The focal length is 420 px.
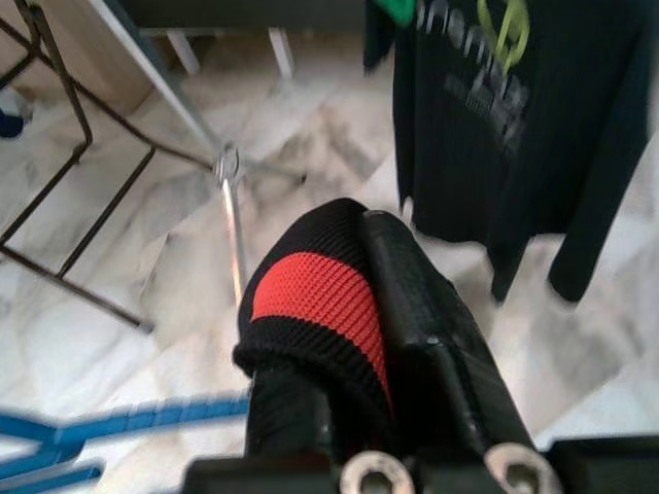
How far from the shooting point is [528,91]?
0.385m

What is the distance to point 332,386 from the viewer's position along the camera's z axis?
0.236 ft

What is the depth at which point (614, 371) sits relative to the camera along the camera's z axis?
75.6 cm

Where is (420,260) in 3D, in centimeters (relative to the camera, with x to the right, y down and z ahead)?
(1.6, 0.3, 7.2)

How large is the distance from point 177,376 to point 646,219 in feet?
3.538

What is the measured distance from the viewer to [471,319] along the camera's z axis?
0.071m

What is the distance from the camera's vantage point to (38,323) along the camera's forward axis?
1071 millimetres

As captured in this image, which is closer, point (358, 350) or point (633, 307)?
point (358, 350)

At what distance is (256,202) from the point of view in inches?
45.25

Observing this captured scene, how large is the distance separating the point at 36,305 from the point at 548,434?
4.060ft

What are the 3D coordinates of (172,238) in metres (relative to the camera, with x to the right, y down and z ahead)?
(-0.432, -0.010, 1.139)

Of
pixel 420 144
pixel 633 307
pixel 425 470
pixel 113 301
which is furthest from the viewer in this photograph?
pixel 113 301

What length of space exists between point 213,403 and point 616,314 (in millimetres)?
878

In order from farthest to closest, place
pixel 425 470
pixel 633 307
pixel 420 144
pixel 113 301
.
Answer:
1. pixel 113 301
2. pixel 633 307
3. pixel 420 144
4. pixel 425 470

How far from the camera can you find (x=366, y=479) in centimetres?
5.7

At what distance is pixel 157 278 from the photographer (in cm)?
107.0

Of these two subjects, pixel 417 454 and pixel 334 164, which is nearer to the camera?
pixel 417 454

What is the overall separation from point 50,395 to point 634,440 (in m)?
1.164

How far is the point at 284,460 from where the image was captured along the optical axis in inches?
2.31

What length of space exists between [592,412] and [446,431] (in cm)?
83.3

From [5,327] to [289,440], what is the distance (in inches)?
52.44

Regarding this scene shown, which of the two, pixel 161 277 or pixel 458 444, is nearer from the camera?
pixel 458 444

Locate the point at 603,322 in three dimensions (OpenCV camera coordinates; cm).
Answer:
(53.2, 15.7, 80.5)
